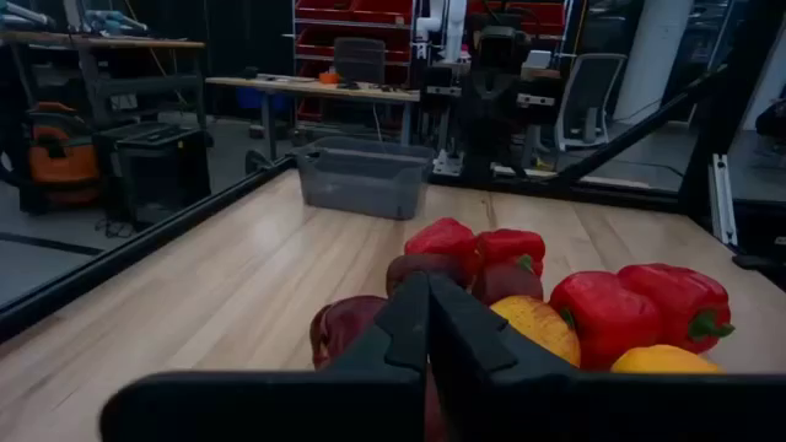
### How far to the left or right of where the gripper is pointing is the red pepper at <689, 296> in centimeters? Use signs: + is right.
22.3

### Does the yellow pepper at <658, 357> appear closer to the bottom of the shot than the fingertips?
yes

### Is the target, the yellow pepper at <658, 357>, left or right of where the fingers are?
right

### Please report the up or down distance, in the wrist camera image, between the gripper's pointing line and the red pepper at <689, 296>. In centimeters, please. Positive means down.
10.5

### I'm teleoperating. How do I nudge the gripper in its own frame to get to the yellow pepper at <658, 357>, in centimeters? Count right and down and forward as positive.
(15.3, 10.6, 10.7)

